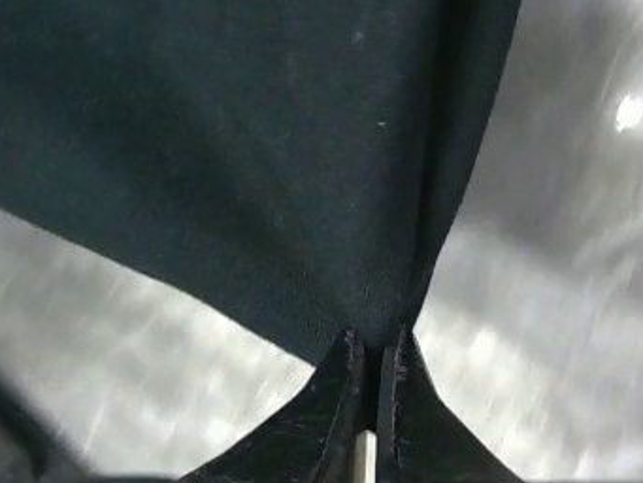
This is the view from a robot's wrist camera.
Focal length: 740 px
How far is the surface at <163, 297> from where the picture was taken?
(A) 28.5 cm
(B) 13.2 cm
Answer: (A) 28.5 cm
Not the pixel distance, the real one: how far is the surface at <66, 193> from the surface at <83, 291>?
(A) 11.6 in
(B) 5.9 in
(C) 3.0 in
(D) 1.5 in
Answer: (C) 3.0 in
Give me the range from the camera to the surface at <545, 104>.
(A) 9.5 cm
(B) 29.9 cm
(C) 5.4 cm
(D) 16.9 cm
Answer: (D) 16.9 cm
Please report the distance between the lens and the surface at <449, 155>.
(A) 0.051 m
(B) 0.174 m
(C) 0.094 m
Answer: (B) 0.174 m
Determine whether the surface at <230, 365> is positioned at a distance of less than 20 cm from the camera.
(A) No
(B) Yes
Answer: (A) No
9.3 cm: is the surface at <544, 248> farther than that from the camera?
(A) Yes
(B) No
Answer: (A) Yes
